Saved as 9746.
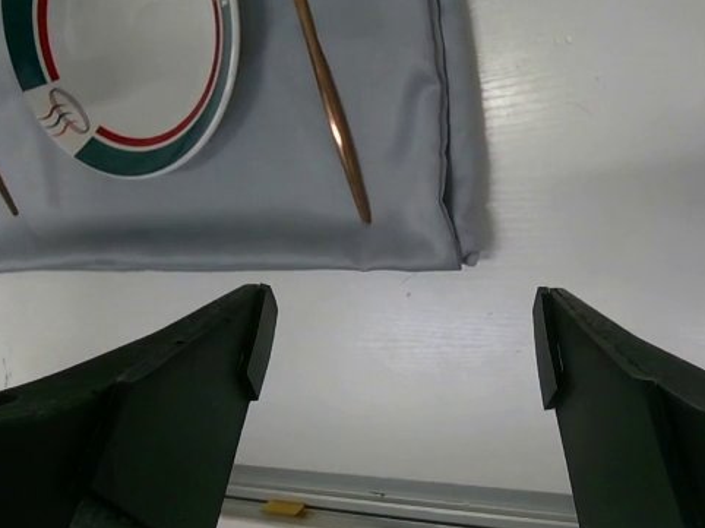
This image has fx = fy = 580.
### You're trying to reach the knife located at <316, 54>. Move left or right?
Should be left.

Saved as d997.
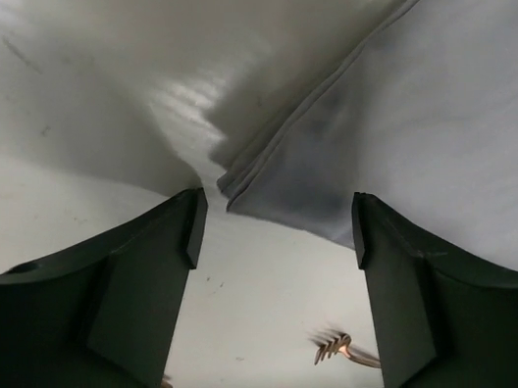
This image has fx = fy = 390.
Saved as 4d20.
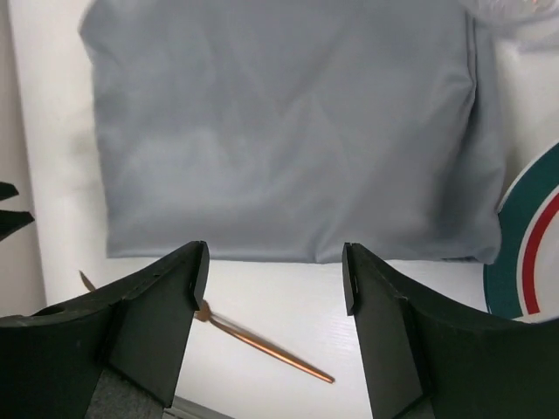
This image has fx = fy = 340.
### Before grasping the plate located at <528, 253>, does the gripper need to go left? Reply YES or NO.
NO

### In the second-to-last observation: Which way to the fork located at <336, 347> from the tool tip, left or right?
Right, judging by the image.

